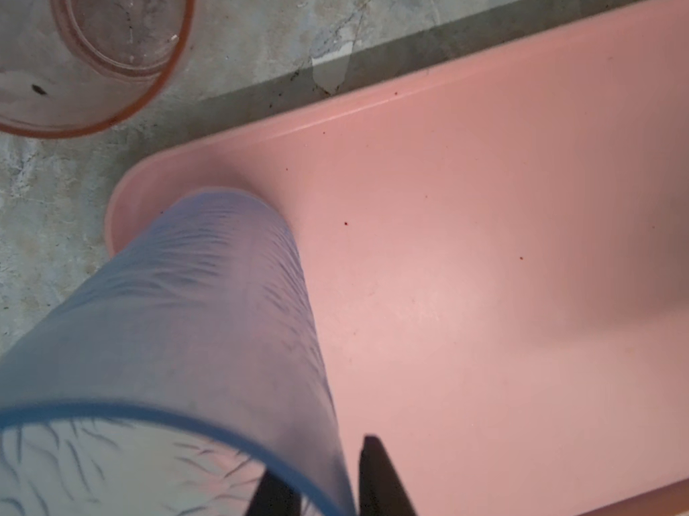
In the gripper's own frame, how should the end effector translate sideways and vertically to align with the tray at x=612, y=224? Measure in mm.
Move the gripper 139 millimeters right and 21 millimeters down.
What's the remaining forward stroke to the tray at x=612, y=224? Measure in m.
I'd say 0.126 meters.
